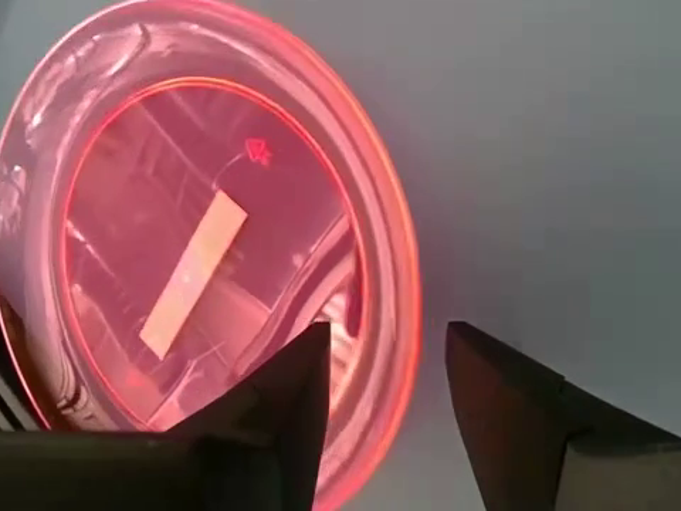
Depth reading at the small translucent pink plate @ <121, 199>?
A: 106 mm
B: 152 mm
B
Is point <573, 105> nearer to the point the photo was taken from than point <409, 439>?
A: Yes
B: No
A
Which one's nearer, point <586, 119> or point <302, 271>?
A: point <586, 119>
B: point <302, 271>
A
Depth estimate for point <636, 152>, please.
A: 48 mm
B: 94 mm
B
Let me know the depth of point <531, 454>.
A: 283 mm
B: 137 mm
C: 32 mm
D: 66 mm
D
